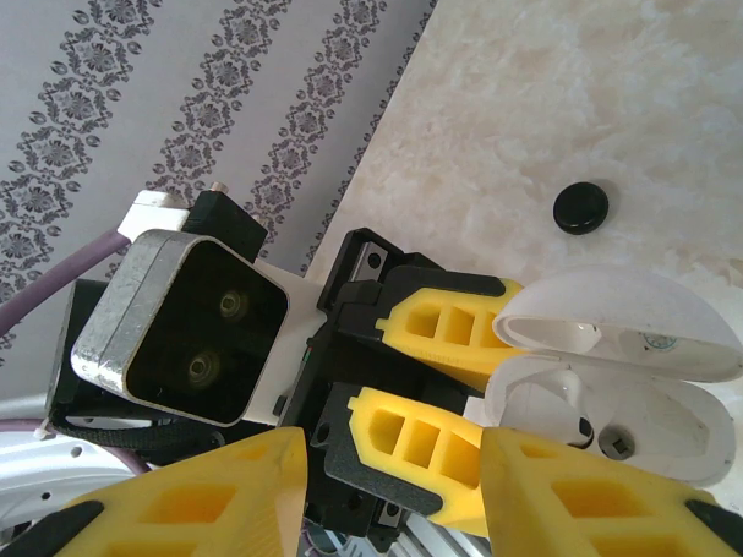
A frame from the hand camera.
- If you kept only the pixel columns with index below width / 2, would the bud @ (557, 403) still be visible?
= no
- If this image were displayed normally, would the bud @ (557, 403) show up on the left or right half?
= right
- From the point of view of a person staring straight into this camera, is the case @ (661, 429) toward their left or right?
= left
